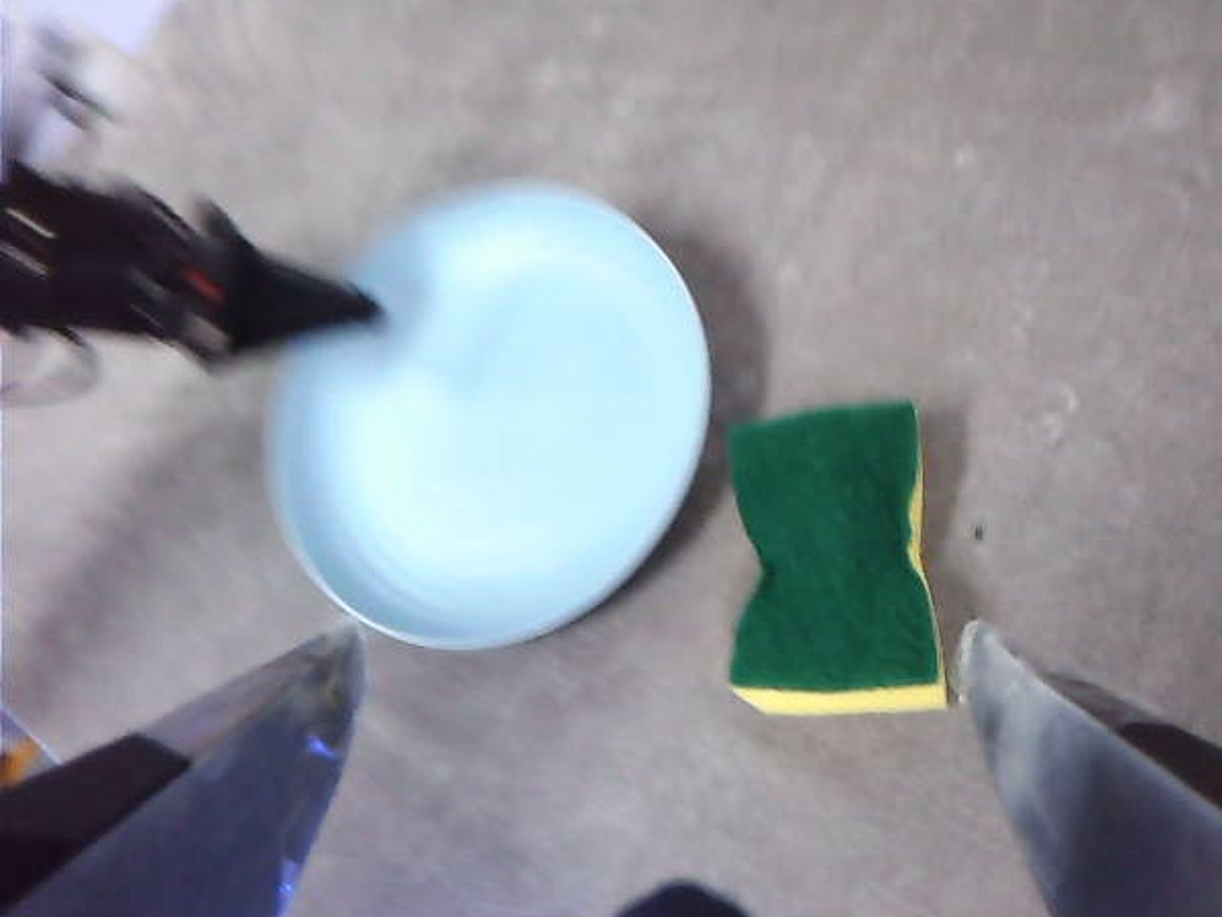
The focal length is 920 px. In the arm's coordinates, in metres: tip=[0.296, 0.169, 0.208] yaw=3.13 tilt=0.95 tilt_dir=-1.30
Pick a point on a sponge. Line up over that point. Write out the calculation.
Sponge: pixel (836, 559)
Where the gripper would land: (883, 842)
Gap right in the image ~ -0.001 m
Gap up in the image ~ 0.081 m
Image right, in the arm's axes = (cos(yaw), sin(yaw)) = (cos(3.13), sin(3.13)) = (-1.000, 0.012)
Image up, in the arm's axes = (-sin(yaw), cos(yaw)) = (-0.012, -1.000)
Move = gap right * image right + gap up * image up = -0.001 * (-1.000, 0.012) + 0.081 * (-0.012, -1.000) = (0.000, -0.081) m
New position = tip + move = (0.296, 0.169) + (0.000, -0.081) = (0.296, 0.088) m
Length of the move = sqrt(0.000**2 + (-0.081)**2) = 0.081 m
Lined up before the move (within 0.02 m)? 0.081 >= 0.02, so no
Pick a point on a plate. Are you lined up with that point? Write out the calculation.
Plate: pixel (500, 422)
Where the gripper would land: (883, 842)
Gap right in the image ~ -0.151 m
Gap up in the image ~ 0.182 m
Image right, in the arm's axes = (cos(yaw), sin(yaw)) = (cos(3.13), sin(3.13)) = (-1.000, 0.012)
Image up, in the arm's axes = (-sin(yaw), cos(yaw)) = (-0.012, -1.000)
Move = gap right * image right + gap up * image up = -0.151 * (-1.000, 0.012) + 0.182 * (-0.012, -1.000) = (0.149, -0.184) m
New position = tip + move = (0.296, 0.169) + (0.149, -0.184) = (0.445, -0.015) m
Length of the move = sqrt(0.149**2 + (-0.184)**2) = 0.237 m
Lined up (within 0.02 m)? 0.237 >= 0.02, so no
